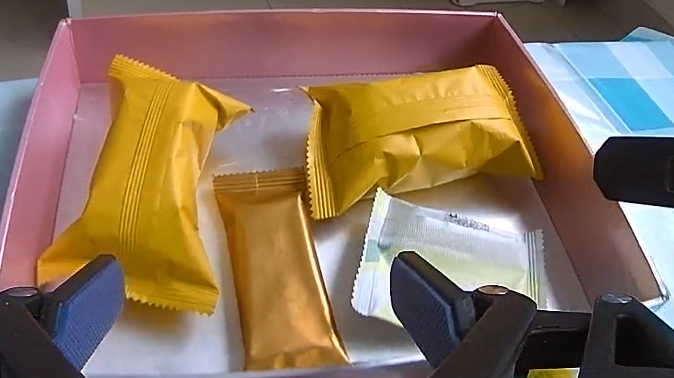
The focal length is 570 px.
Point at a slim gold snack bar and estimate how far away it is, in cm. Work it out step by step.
Position in the image: (285, 278)
Endpoints: (233, 278), (318, 263)
Size in pixels = √((318 − 233)² + (278 − 263)²) = 86 px
True size ≈ 3.4 cm
Depth = focal length × true size / size in pixels = 570 × 3.4 / 86 = 22.5 cm
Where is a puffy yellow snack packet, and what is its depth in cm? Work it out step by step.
Position in the image: (417, 135)
Endpoints: (401, 76), (423, 189)
Size in pixels = √((423 − 401)² + (189 − 76)²) = 115 px
True size ≈ 5.3 cm
Depth = focal length × true size / size in pixels = 570 × 5.3 / 115 = 26.3 cm
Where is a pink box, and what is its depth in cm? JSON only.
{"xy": [281, 26], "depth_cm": 29.5}
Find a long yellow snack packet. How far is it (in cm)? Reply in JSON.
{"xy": [153, 180], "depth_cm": 20.9}
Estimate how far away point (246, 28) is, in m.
0.294
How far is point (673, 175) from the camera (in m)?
0.108
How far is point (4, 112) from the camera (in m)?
0.287
